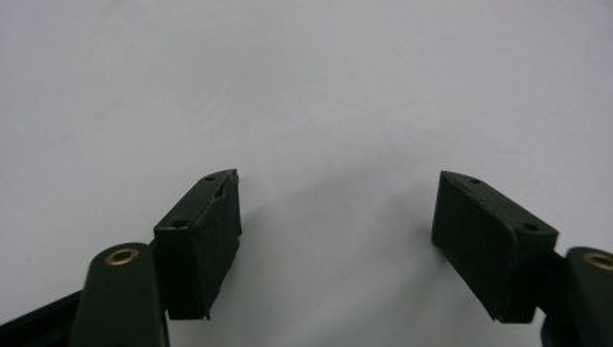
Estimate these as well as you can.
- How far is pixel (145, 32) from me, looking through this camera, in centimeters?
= 19.7
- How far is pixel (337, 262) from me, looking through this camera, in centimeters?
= 13.8
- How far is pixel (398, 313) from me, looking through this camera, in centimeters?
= 13.0
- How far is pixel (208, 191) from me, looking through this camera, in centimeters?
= 9.0
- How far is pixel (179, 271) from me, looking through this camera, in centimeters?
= 7.4
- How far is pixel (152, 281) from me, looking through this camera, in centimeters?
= 6.1
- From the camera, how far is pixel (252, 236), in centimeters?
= 14.0
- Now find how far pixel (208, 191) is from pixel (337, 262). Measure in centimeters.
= 7.2
